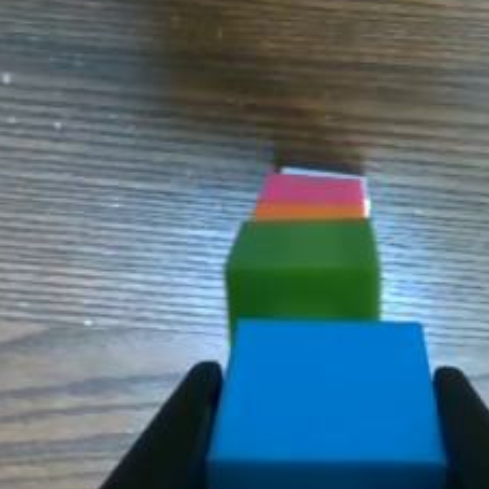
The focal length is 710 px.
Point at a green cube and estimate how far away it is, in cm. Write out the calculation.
Location: (304, 272)
Edges: (227, 281), (379, 264)
Size in the image = sqrt((379 - 227)**2 + (281 - 264)**2) = 153 px
Physical size ~ 2.6 cm
Depth = focal length * physical size / size in the image = 710 * 2.6 / 153 = 12.1 cm
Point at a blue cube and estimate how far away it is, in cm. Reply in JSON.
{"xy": [326, 453], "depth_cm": 7.7}
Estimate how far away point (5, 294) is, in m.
0.227
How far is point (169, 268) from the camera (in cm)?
22.5
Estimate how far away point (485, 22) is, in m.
0.207
